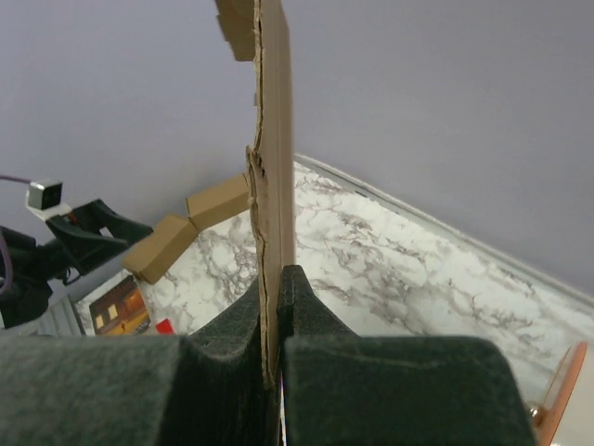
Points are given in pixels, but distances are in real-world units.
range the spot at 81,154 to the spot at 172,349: 0.944 meters
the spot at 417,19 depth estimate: 0.553 meters
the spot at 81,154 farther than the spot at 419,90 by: 0.191 meters
